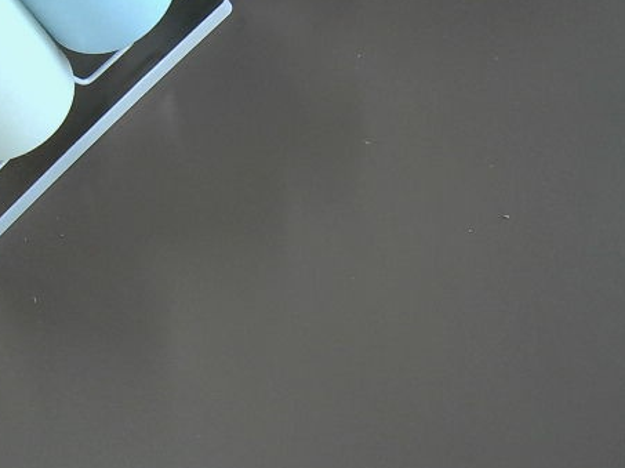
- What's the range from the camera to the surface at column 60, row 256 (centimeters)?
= 39.5
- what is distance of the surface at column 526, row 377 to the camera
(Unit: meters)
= 0.360
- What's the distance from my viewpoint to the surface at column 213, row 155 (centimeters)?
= 38.9
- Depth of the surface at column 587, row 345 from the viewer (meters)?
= 0.358
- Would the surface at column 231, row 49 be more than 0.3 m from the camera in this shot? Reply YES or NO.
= YES
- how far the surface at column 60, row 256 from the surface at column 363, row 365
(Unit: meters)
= 0.197
